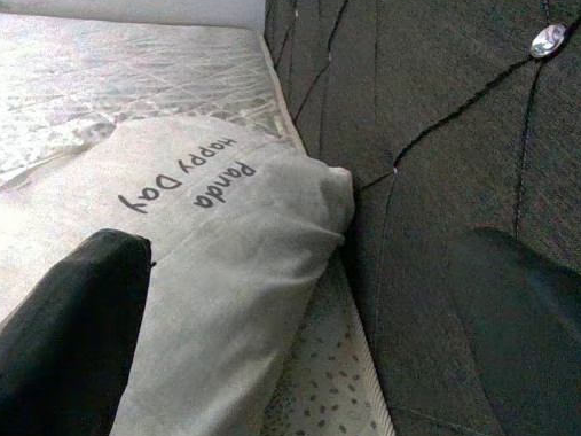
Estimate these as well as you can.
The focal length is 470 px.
The real-world distance between the surface at [81, 53] and the surface at [538, 406] is approximately 111.4 centimeters.
The distance between the lens and the surface at [410, 15] is 40.1 centimeters.
Looking at the surface at [241, 302] and the surface at [538, 406], what sits nearer the lens is the surface at [538, 406].
The camera's distance to the surface at [221, 185] comes out to 40.7 centimeters.
In this photo, of the surface at [81, 53] and the surface at [518, 56], the more distant one is the surface at [81, 53].
From where the picture was taken, the surface at [387, 399] is about 43.1 centimeters away.
